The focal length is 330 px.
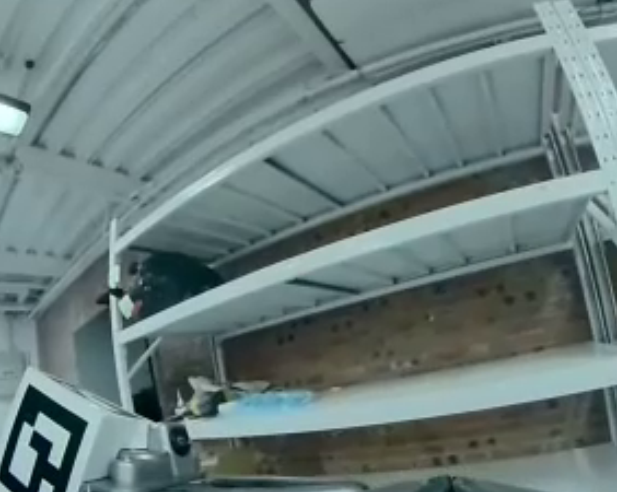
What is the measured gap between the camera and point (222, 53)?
1.963 meters

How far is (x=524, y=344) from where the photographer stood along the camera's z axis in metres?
1.057

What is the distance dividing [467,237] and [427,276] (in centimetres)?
45.5

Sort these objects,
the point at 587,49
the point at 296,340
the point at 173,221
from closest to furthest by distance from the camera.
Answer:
the point at 587,49 < the point at 173,221 < the point at 296,340

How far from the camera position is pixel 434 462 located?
117.6 centimetres

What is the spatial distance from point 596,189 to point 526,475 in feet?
3.249

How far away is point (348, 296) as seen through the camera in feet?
4.910

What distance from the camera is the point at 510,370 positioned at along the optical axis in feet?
2.297

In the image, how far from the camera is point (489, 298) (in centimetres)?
118.7

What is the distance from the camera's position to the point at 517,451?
0.963 meters

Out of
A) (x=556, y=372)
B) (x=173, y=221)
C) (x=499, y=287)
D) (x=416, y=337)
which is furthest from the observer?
(x=173, y=221)

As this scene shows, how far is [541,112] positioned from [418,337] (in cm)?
102.8

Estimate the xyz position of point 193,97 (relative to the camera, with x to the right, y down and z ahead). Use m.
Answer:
(-0.773, -0.948, 2.267)

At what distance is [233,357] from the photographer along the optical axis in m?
1.971

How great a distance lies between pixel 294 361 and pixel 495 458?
110.2 centimetres

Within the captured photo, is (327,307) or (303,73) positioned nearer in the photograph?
(327,307)

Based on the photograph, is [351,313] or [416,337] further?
[351,313]

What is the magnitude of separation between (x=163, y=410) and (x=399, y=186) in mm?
1593

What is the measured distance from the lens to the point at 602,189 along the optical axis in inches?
20.64

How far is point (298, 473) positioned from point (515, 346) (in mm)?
1335

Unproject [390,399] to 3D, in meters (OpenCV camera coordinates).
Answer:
(0.180, 0.370, 0.739)

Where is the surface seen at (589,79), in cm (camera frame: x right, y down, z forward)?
(61.2, -45.4, 59.1)

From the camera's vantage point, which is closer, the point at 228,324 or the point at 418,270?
the point at 418,270
